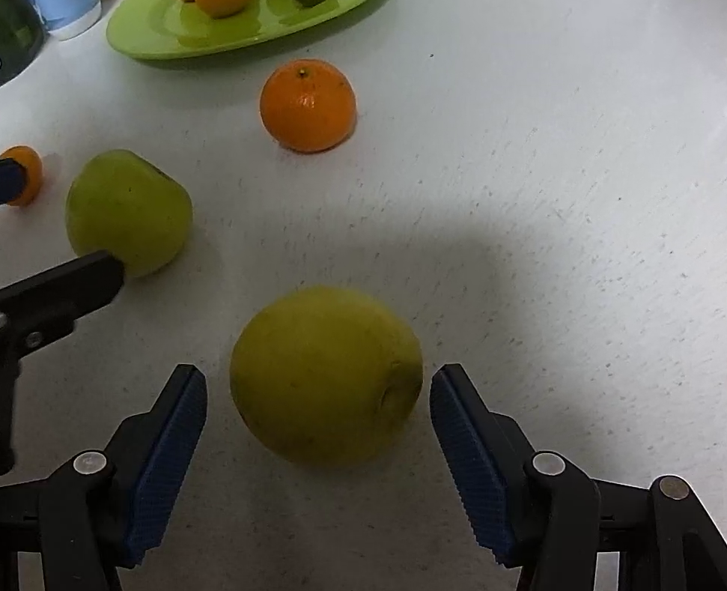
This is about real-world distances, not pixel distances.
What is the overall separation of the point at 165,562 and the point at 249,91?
0.749 feet

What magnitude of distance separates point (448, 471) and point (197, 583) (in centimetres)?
8.7

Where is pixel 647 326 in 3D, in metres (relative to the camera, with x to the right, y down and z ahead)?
(0.106, 0.014, 0.149)

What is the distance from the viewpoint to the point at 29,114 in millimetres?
255

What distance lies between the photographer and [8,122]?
25.6cm

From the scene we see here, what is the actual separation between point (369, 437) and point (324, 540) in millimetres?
42

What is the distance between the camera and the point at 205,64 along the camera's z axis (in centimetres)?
25.0

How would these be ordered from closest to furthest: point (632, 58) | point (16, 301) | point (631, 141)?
point (16, 301), point (631, 141), point (632, 58)

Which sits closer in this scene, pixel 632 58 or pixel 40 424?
pixel 40 424

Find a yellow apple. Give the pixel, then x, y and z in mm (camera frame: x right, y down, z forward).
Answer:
[325, 375], at (-9, 19, 107)

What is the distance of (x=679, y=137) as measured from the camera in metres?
0.19

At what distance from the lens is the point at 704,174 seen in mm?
180

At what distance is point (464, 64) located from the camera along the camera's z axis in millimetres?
227

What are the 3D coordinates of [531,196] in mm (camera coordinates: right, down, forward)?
(70, -39, 180)

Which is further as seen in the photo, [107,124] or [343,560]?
[107,124]

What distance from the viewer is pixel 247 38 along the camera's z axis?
22.7 cm

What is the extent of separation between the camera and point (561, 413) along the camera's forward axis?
0.14 metres

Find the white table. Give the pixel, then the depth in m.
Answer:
[612,198], 0.177 m

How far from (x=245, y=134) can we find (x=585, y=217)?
0.532 ft
